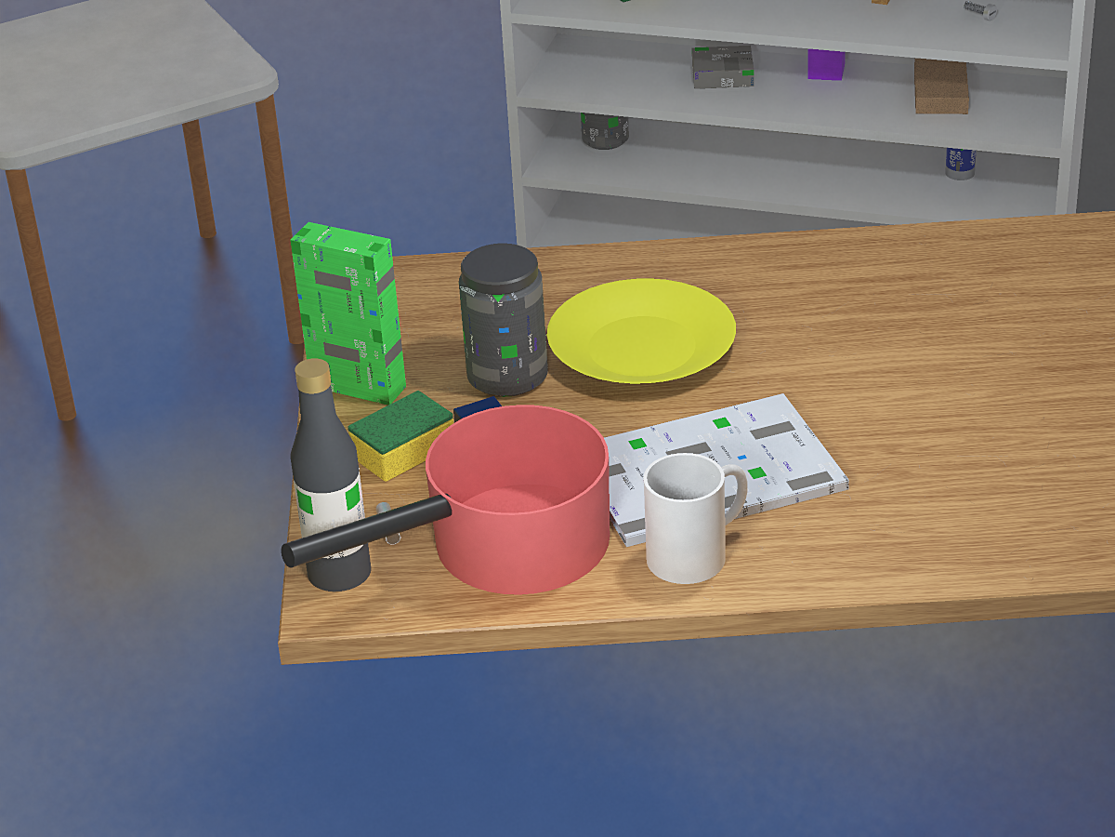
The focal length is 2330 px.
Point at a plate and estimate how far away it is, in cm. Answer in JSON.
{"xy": [641, 330], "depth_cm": 248.4}
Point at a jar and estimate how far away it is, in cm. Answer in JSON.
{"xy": [503, 320], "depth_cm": 234.2}
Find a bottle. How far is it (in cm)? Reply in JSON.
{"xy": [326, 479], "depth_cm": 208.7}
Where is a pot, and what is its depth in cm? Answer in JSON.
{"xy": [501, 479], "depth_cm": 226.8}
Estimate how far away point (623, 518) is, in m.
2.21
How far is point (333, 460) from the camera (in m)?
2.08
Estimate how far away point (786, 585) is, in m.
2.14
